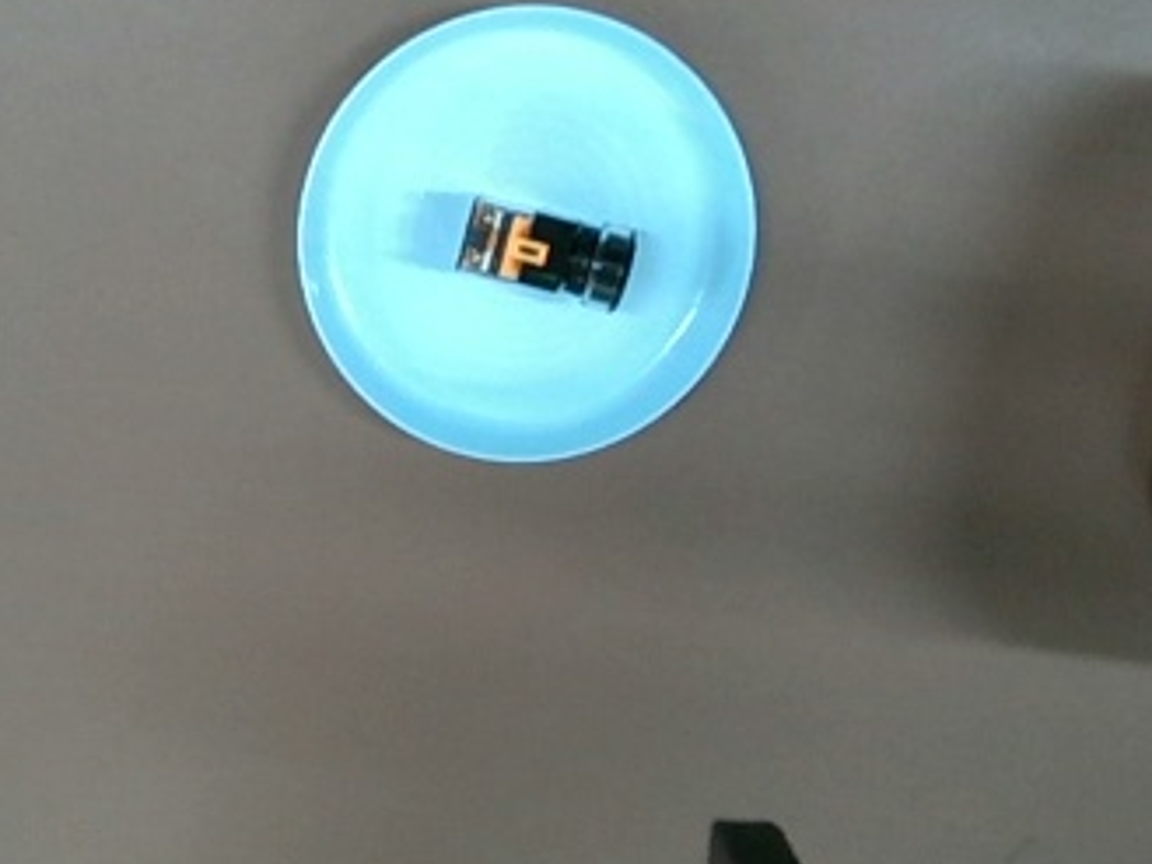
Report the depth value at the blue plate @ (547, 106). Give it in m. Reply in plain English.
Seen from the camera, the blue plate @ (547, 106) lies at a depth of 0.552m.
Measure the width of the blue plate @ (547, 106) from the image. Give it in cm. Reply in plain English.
Side to side, the width of the blue plate @ (547, 106) is about 18.6cm.
